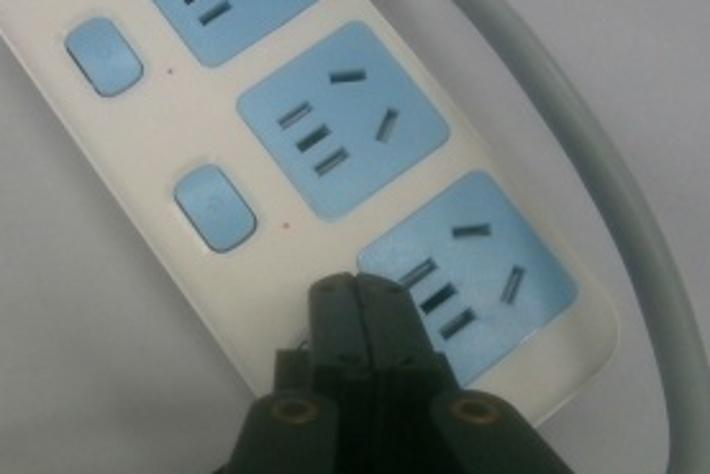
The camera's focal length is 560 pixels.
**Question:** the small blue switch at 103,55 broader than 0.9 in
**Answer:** no

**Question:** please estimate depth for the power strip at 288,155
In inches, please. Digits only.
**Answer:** 4.6

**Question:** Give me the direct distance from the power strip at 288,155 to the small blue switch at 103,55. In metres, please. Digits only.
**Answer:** 0.046

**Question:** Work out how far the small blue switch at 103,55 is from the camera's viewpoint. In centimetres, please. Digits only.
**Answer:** 11.9

